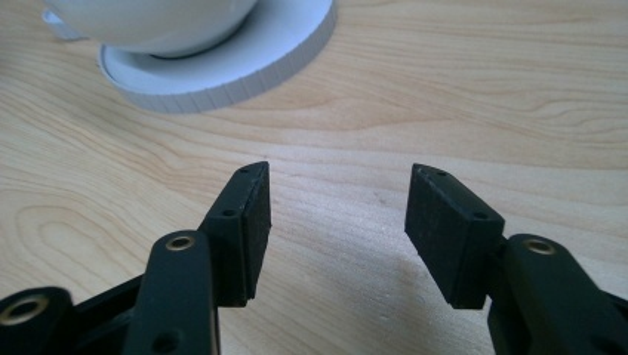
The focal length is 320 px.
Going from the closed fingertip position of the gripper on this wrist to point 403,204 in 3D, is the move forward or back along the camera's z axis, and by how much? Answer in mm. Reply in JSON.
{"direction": "forward", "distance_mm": 22}

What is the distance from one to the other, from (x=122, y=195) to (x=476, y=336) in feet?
0.549

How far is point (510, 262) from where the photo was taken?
0.221 ft

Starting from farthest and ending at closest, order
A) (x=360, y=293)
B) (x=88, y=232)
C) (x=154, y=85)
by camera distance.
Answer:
(x=154, y=85) → (x=88, y=232) → (x=360, y=293)

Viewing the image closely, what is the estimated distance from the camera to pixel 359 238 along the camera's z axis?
129 mm

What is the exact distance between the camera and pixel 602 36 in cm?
16.8

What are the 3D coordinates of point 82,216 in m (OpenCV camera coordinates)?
(-0.115, 0.019, 0.160)

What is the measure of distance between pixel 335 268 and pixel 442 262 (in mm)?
49

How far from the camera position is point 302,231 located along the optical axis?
0.135 metres

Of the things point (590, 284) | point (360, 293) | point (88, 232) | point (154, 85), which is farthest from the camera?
point (154, 85)

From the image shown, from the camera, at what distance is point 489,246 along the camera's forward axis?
74 mm

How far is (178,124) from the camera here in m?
0.186

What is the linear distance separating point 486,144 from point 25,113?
288 millimetres

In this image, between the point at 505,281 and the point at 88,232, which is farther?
the point at 88,232

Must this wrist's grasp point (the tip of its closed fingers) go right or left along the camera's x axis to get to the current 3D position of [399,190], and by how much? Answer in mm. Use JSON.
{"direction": "right", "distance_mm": 28}

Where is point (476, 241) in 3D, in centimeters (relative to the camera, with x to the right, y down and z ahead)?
(3.8, 1.5, 7.4)

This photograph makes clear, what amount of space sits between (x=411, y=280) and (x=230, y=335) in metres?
0.069

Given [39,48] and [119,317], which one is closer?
[119,317]

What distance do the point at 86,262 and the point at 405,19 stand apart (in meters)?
0.222

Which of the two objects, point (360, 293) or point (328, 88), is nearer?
point (360, 293)

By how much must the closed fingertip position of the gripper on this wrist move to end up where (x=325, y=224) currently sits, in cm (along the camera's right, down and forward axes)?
(-0.4, 1.1, 2.3)

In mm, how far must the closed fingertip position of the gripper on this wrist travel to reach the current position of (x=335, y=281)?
32

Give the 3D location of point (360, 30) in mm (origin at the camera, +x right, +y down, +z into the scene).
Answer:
(31, -95, 206)

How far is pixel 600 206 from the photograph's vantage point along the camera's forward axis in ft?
0.396

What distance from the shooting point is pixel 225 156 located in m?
0.166

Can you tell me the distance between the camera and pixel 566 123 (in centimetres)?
14.3

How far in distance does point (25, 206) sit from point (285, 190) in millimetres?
143
